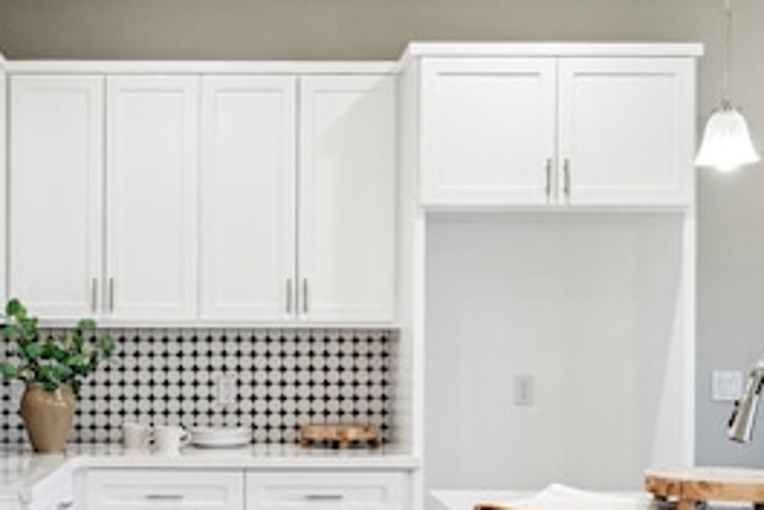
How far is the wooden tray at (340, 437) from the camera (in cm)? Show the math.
Edges: (298, 435), (382, 435)
Physical size ~ 30.4 cm
Size in pixels = 382 - 298 = 84 px
Focal length ~ 1190 px
Depth = focal length * physical size / size in pixels = 1190 * 30.4 / 84 = 430.7 cm
